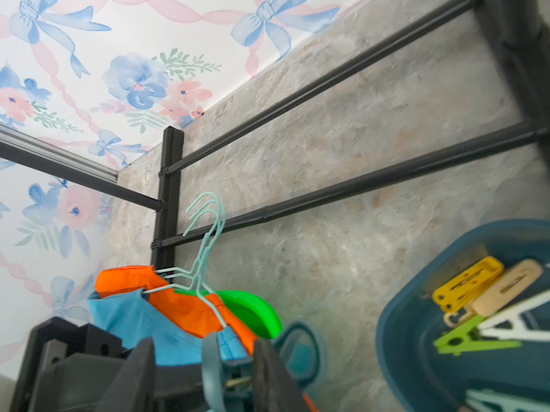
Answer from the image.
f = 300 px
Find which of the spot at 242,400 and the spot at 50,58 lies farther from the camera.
Ranking the spot at 242,400 and the spot at 50,58 by depth, the farther comes out as the spot at 50,58.

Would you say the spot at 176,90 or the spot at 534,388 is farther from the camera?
Of the two, the spot at 176,90 and the spot at 534,388, the farther is the spot at 176,90.

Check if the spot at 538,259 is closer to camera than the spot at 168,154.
Yes.

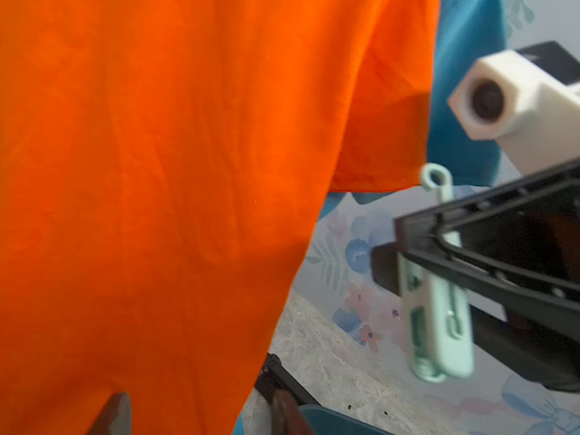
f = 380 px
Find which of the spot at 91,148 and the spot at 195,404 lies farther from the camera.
Ranking the spot at 91,148 and the spot at 195,404 by depth, the farther comes out as the spot at 195,404.

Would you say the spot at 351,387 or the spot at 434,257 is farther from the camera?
Of the two, the spot at 351,387 and the spot at 434,257, the farther is the spot at 351,387.

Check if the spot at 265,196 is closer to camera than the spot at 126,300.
Yes.

